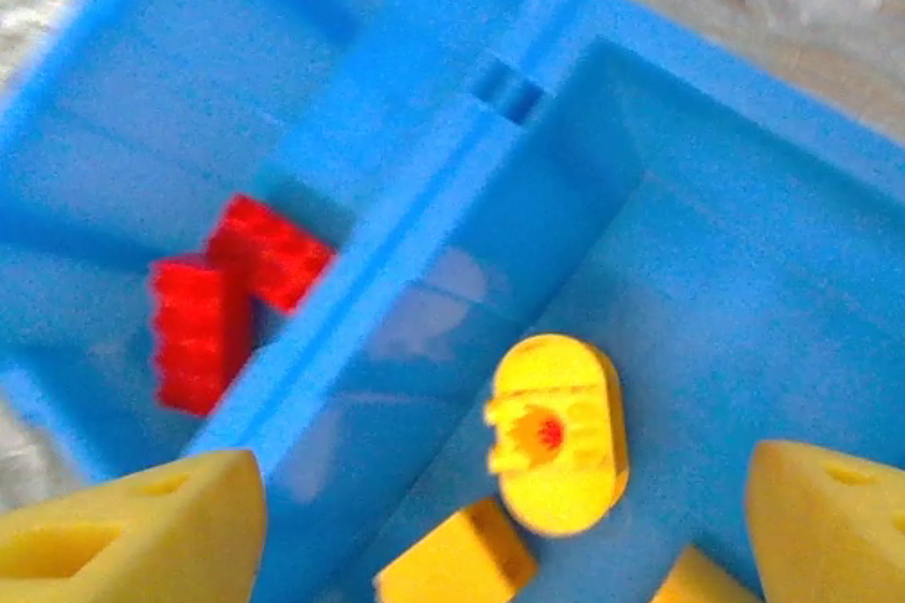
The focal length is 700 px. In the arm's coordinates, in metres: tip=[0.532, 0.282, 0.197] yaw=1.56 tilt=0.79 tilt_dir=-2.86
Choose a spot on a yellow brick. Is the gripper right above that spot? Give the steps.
Yellow brick: pixel (469, 568)
Going straight down, the gripper lands at: (640, 449)
Error right in the picture ≈ -0.055 m
Error up in the picture ≈ -0.036 m
Picture right, in the arm's axes = (cos(yaw), sin(yaw)) = (cos(1.56), sin(1.56)) = (0.011, 1.000)
Picture up, in the arm's axes = (-sin(yaw), cos(yaw)) = (-1.000, 0.011)
Move = error right · picture right + error up · picture up = -0.055 · (0.011, 1.000) + (-0.036) · (-1.000, 0.011) = (0.035, -0.055) m
Target = tip + move = (0.532, 0.282) + (0.035, -0.055) = (0.567, 0.227) m
Length of the move = √(0.035² + (-0.055)²) = 0.065 m
Lined up (within 0.02 m)? 0.065 ≥ 0.02, so no
